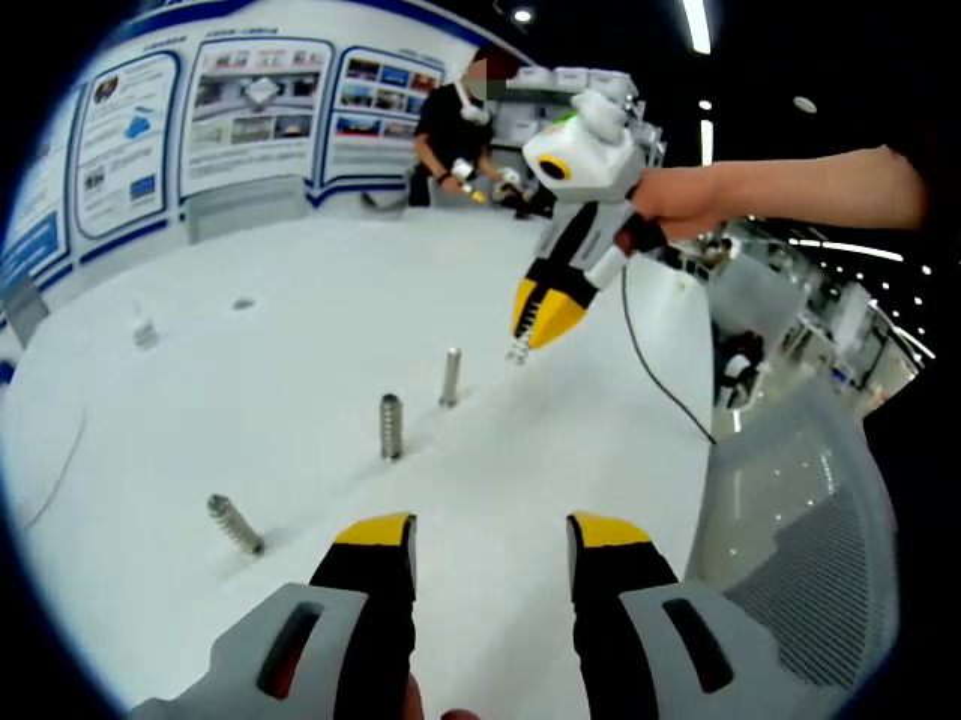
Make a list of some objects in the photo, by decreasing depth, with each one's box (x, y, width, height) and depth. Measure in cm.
- white box: [506, 120, 35, 22]; 207.9 cm
- silver metal bolt: [440, 348, 22, 60]; 27.6 cm

